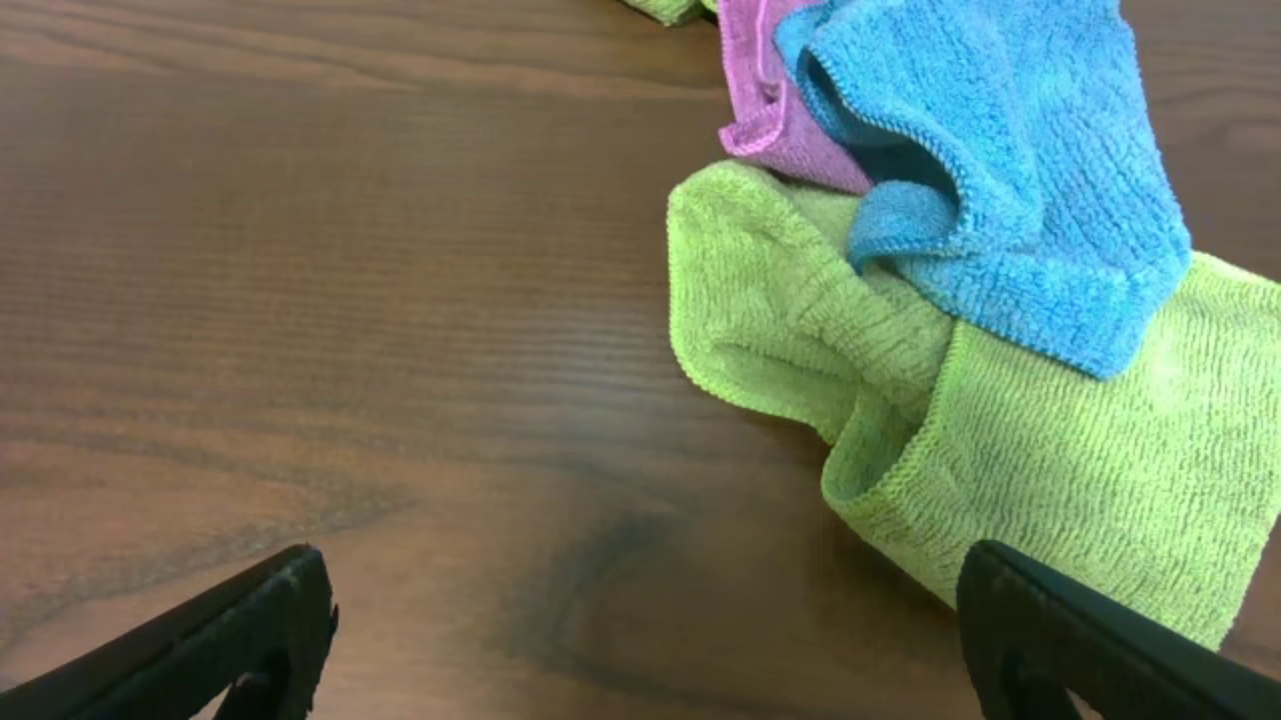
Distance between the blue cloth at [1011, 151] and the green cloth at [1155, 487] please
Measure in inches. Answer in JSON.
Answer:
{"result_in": 3.8}
